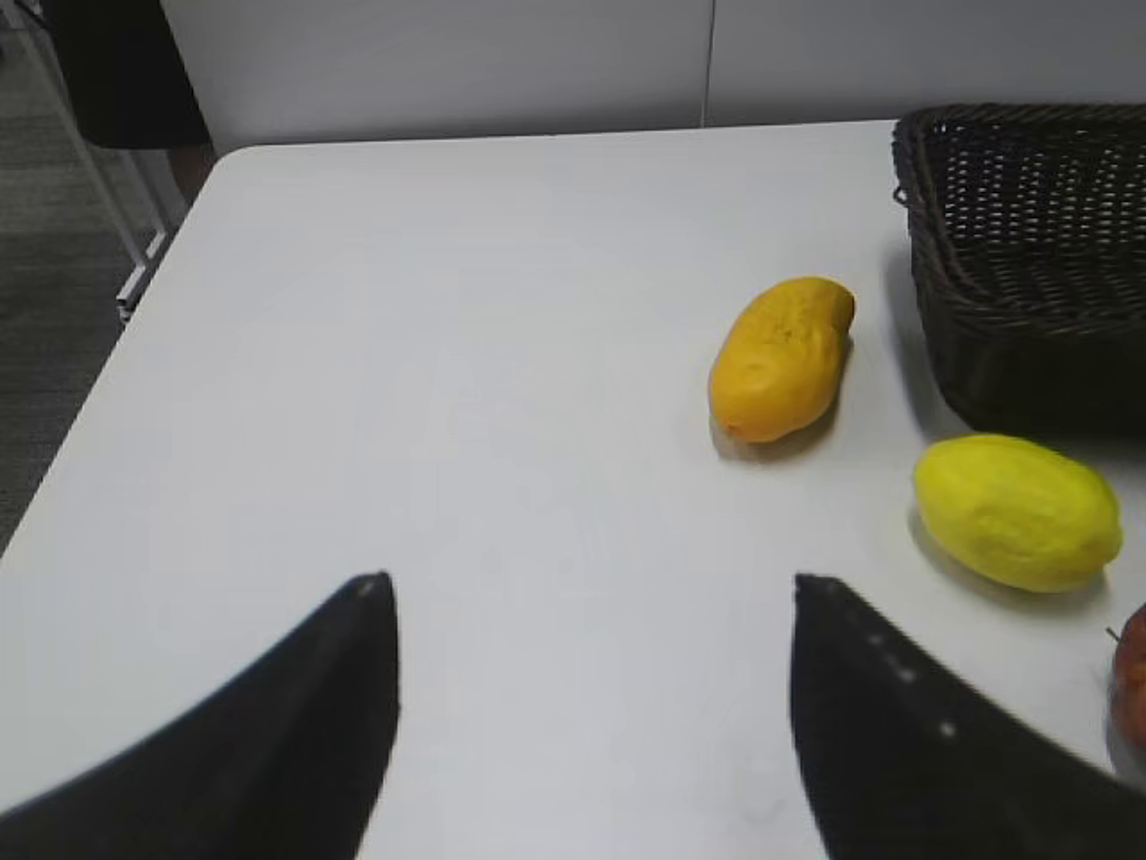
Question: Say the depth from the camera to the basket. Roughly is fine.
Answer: Its depth is about 22 inches.

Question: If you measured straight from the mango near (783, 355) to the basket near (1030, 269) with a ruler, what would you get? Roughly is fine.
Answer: It comes to 9 inches.

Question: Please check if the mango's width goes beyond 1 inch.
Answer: yes

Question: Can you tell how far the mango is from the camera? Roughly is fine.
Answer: Its depth is about 18 inches.

